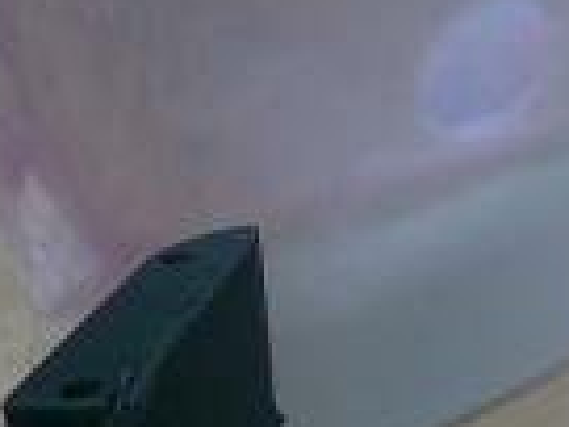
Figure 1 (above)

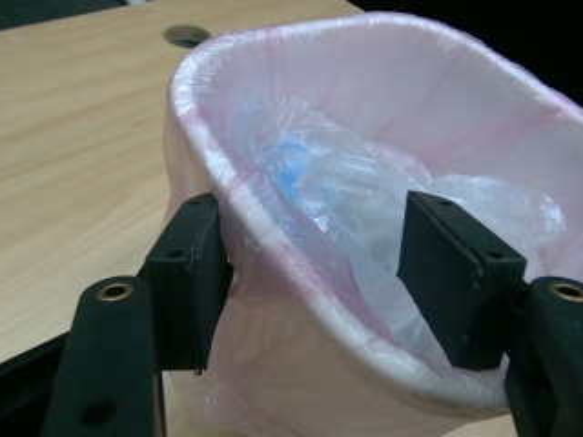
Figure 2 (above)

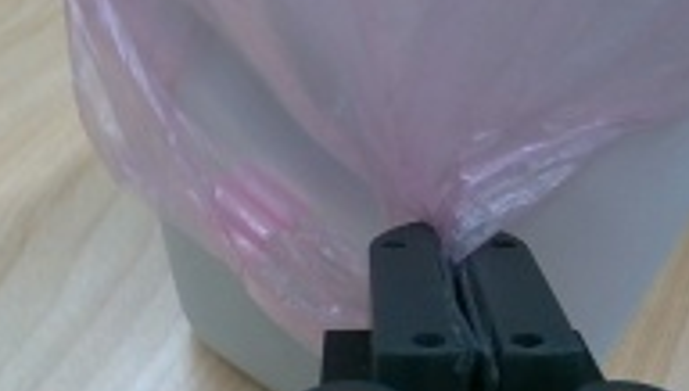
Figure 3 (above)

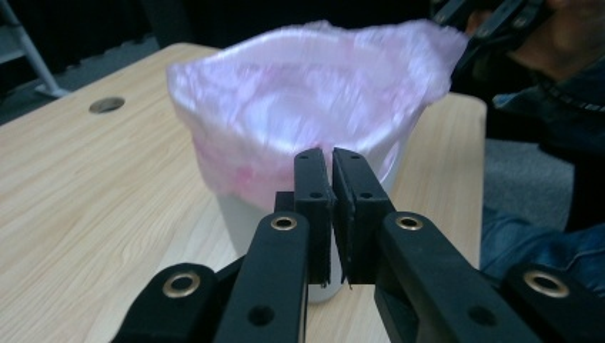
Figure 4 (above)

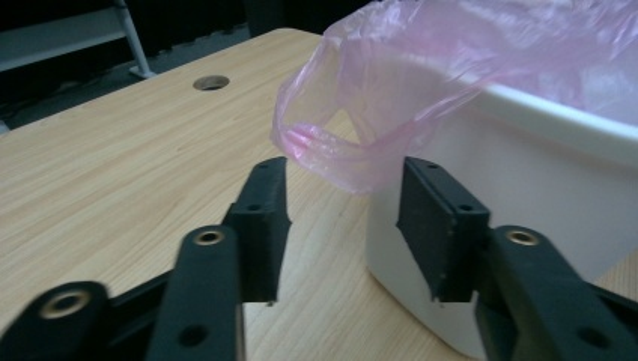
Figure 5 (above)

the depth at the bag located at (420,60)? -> 130mm
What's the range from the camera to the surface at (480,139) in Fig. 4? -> 399mm
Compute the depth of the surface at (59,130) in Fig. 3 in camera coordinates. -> 264mm
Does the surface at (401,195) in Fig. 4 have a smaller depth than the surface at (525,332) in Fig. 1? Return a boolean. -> false
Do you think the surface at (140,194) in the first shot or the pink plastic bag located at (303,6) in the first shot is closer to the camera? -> the pink plastic bag located at (303,6) in the first shot
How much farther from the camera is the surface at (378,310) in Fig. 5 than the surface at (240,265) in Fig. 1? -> 107mm
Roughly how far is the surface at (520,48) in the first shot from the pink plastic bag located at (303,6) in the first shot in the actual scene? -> 40mm
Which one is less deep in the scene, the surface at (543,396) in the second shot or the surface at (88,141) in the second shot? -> the surface at (543,396) in the second shot
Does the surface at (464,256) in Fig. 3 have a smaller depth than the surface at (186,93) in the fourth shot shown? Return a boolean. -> true
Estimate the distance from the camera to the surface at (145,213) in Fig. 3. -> 236mm
